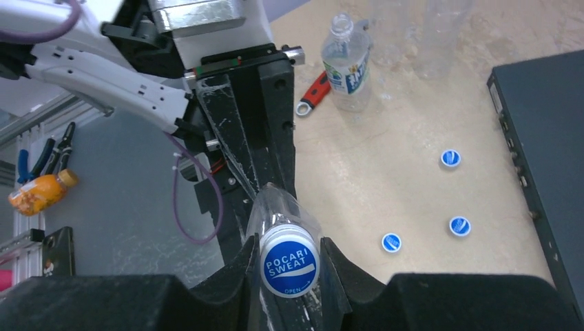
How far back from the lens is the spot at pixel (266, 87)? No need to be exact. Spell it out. Nineteen centimetres.
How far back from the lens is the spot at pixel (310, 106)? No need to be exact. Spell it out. Fifty-nine centimetres.
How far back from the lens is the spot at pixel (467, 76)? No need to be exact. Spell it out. Fifty-four centimetres.
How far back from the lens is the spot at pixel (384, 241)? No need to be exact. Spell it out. Forty-seven centimetres.
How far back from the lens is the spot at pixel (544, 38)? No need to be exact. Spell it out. Fifty-two centimetres.
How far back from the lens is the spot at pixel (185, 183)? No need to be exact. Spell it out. Sixty-two centimetres.
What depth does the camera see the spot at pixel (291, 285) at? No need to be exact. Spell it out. Thirteen centimetres.
